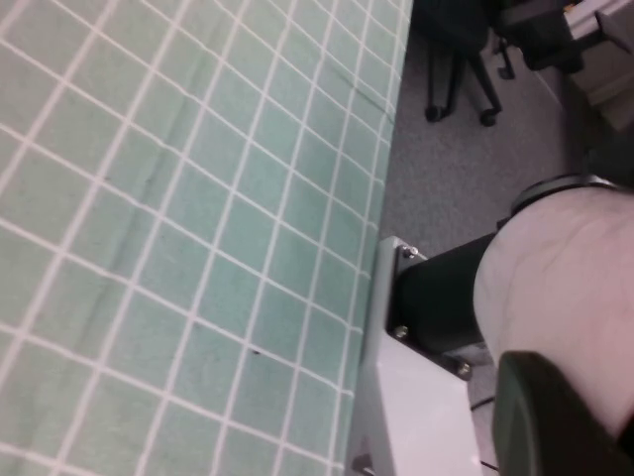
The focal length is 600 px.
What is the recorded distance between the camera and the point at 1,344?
8.53 inches

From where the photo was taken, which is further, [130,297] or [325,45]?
[325,45]

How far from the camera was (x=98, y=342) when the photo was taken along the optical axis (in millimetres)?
245

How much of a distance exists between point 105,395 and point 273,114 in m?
0.202

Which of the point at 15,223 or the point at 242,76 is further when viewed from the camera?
the point at 242,76

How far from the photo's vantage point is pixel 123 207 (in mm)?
276

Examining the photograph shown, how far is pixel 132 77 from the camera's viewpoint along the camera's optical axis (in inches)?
12.04

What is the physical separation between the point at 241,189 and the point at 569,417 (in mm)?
261

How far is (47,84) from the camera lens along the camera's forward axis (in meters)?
0.269

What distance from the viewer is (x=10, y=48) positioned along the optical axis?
0.263 meters

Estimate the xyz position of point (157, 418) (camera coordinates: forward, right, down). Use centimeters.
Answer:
(24.9, -6.7, 7.2)

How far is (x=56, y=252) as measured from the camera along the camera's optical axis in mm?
246

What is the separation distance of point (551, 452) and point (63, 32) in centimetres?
28.5

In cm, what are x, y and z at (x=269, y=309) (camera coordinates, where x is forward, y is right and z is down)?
(31.5, -2.6, 3.4)

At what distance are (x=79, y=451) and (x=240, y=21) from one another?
0.894 feet

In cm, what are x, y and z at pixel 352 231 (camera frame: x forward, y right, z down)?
(38.6, 2.1, -0.8)

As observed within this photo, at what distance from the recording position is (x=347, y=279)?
0.367m

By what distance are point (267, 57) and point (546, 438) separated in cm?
34.5

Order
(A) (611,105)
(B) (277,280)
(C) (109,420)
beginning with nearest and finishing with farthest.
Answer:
1. (C) (109,420)
2. (B) (277,280)
3. (A) (611,105)

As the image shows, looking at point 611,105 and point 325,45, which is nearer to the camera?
point 325,45

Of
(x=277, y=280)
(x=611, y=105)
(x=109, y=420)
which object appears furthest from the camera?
(x=611, y=105)

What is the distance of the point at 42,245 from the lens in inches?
9.53
